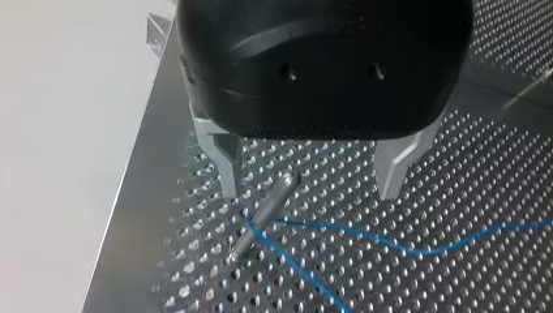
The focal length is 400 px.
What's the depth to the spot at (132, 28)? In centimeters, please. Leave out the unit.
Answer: 46.7
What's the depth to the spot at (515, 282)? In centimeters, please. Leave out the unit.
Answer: 43.7
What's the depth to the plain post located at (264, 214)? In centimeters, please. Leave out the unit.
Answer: 26.9
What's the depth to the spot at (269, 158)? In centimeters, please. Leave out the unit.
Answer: 41.4
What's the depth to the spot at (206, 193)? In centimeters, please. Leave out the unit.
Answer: 37.5
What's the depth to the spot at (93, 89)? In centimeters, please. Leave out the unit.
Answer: 40.0
